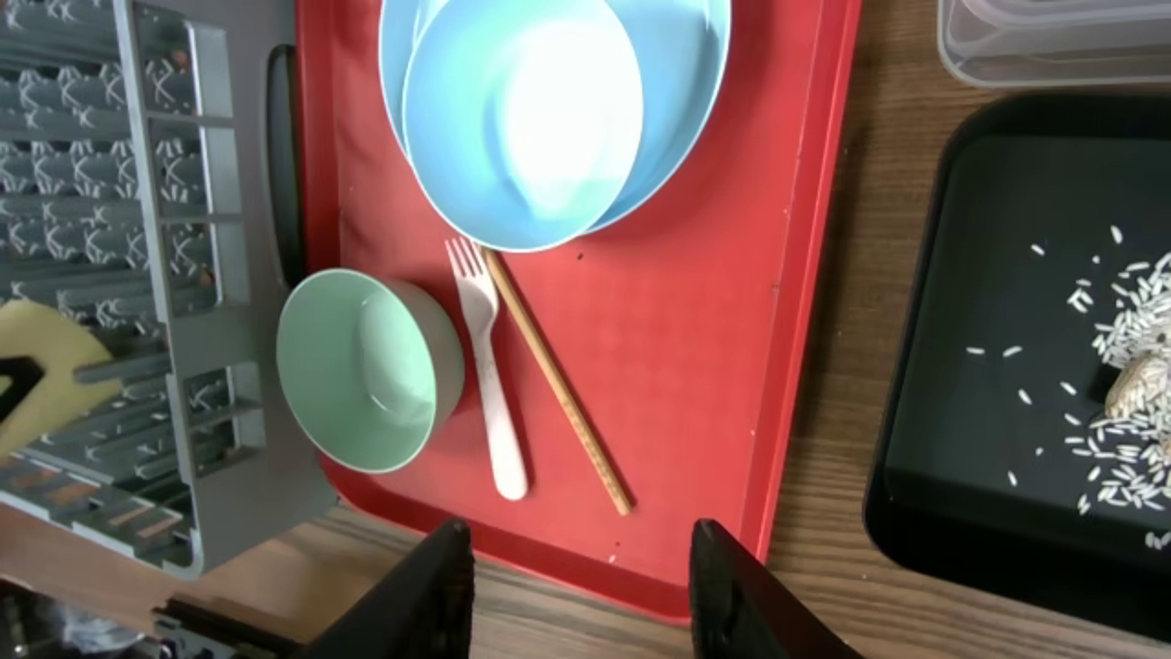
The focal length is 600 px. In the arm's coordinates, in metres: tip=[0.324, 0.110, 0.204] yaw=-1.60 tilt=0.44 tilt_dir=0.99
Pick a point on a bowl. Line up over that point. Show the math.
Bowl: pixel (368, 339)
Where the gripper would land: (745, 319)
Offset right in the picture ≈ -0.235 m
Offset up in the picture ≈ -0.032 m
Picture right, in the arm's axes = (cos(yaw), sin(yaw)) = (cos(-1.60), sin(-1.60)) = (-0.029, -1.000)
Picture up, in the arm's axes = (-sin(yaw), cos(yaw)) = (1.000, -0.029)
Move = offset right × picture right + offset up × picture up = -0.235 × (-0.029, -1.000) + (-0.032) × (1.000, -0.029) = (-0.025, 0.236) m
New position = tip + move = (0.324, 0.110) + (-0.025, 0.236) = (0.299, 0.346) m
Distance to move = √((-0.025)² + 0.236²) = 0.237 m
Already lined up (within 0.02 m)? 0.237 ≥ 0.02, so no
